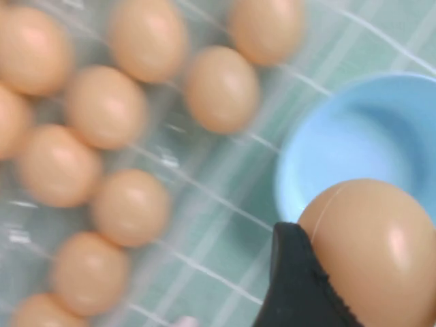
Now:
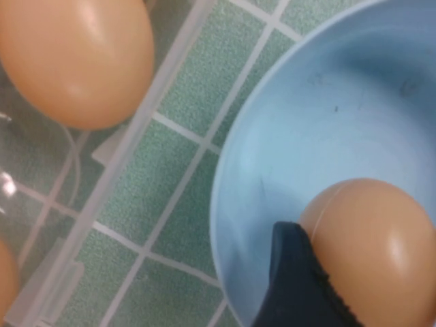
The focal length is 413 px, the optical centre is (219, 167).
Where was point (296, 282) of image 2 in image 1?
on the gripper
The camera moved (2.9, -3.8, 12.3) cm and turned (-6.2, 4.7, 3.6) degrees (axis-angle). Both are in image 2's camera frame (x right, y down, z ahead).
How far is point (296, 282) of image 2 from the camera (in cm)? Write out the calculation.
In image 1: it moves with the camera, so can't triangulate
Estimated depth ≈ 8.1 cm
